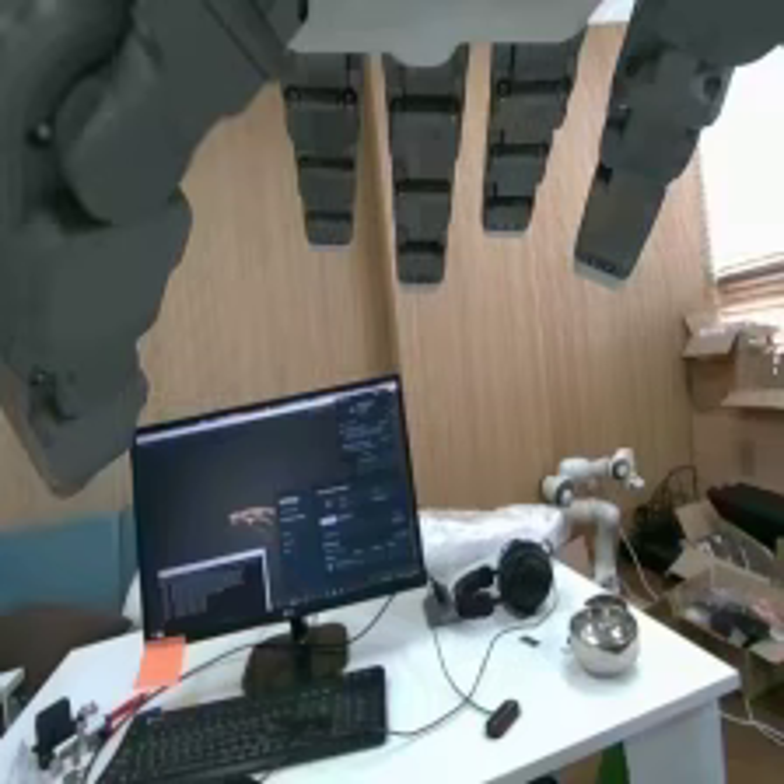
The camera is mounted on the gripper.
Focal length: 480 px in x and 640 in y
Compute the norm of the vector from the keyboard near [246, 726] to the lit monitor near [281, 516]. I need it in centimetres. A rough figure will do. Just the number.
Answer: 28
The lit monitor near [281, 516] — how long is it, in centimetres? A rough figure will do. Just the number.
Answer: 53
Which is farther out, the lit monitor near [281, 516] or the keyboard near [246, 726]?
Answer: lit monitor
